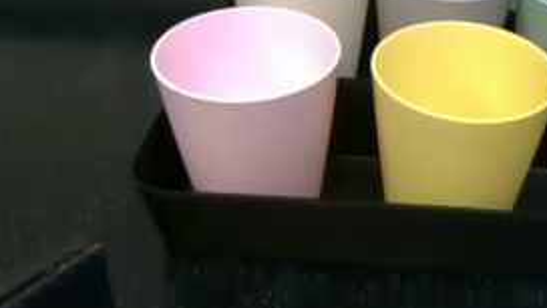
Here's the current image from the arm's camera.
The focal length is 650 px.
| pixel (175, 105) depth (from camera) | 26.0 cm |
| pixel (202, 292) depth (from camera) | 29.1 cm |
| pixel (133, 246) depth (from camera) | 31.5 cm |
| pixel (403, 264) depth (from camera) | 28.1 cm |
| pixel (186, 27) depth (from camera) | 28.8 cm |
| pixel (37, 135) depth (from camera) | 38.8 cm |
